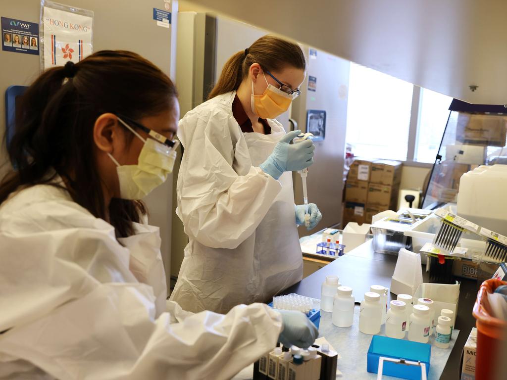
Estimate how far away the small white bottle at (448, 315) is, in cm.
133.0
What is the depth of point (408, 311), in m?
1.374
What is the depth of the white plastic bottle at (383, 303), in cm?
139.7
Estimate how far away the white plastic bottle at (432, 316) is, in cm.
134.5
